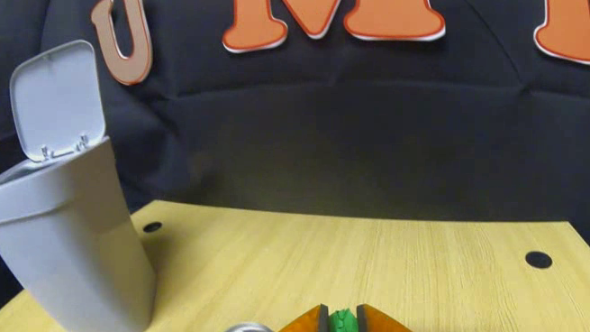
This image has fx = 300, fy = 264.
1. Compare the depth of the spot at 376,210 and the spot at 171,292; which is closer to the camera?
the spot at 171,292
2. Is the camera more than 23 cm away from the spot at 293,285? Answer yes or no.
yes
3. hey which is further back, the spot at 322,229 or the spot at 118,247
the spot at 322,229
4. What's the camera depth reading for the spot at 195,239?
around 55.0 cm
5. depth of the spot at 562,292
around 24.7 cm
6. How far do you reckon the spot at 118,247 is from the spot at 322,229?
around 37.3 cm
